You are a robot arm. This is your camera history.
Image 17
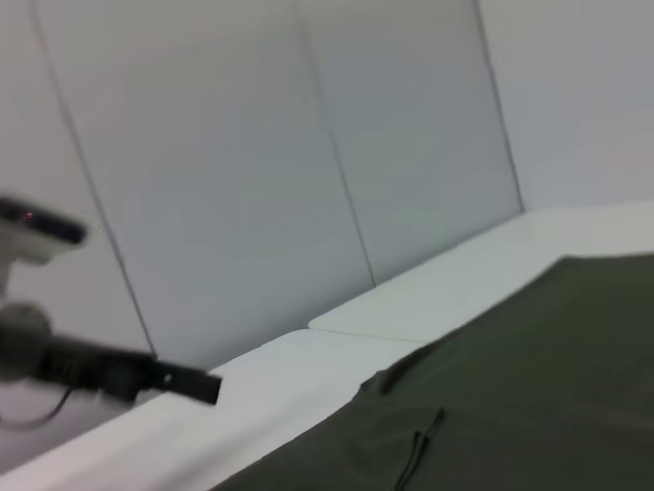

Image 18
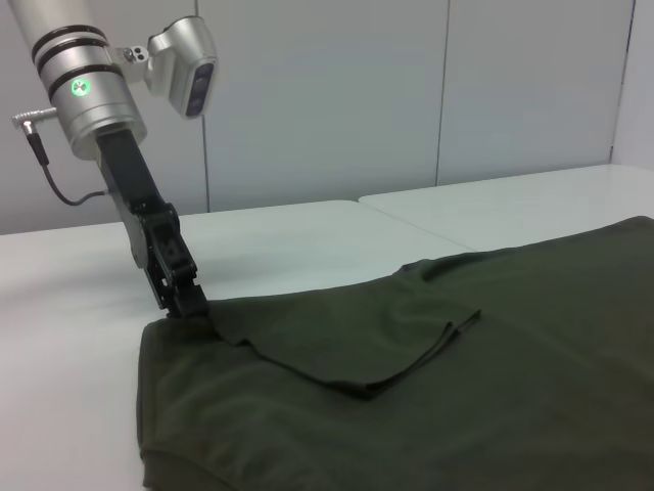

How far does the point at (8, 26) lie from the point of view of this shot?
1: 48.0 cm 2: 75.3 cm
2: 75.3 cm
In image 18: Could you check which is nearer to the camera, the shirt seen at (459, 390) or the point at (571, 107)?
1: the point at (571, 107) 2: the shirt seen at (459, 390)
2: the shirt seen at (459, 390)
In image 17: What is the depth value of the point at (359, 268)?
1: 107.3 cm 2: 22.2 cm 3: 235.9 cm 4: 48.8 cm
1: 107.3 cm
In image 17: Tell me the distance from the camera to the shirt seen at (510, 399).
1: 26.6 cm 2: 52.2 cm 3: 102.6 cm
2: 52.2 cm
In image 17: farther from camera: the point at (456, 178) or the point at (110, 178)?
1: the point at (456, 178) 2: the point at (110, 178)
1: the point at (456, 178)
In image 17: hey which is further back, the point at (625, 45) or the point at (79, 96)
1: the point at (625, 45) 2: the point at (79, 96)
1: the point at (625, 45)
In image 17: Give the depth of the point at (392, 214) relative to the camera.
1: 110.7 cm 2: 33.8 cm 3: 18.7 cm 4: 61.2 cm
1: 110.7 cm
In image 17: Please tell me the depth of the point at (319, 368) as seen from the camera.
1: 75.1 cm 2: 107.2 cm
1: 75.1 cm
